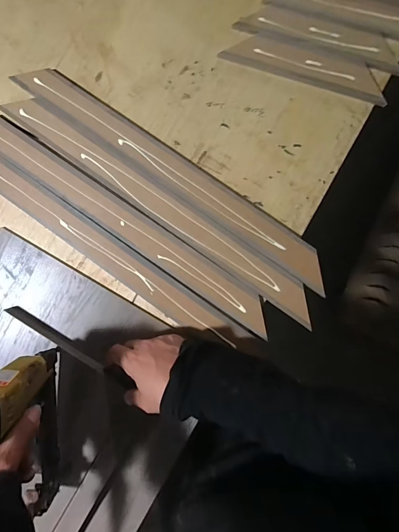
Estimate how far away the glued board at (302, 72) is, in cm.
41.9
